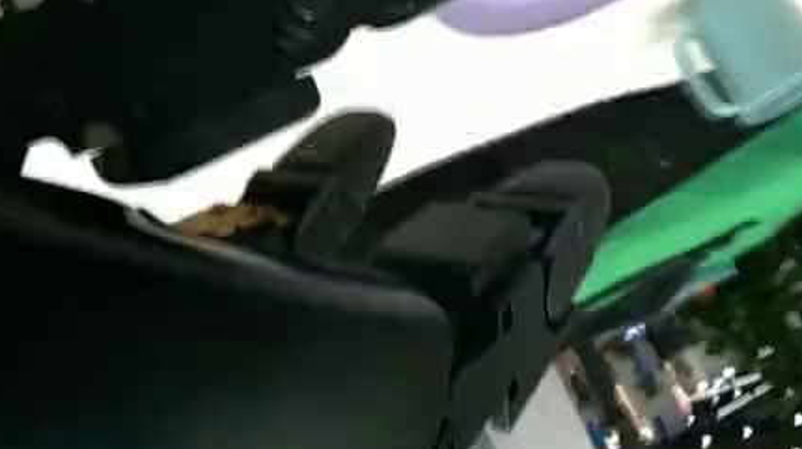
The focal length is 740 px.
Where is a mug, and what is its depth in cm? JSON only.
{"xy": [771, 58], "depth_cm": 49.9}
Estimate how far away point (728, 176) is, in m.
0.979
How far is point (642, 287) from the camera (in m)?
1.277
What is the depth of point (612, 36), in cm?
53.2
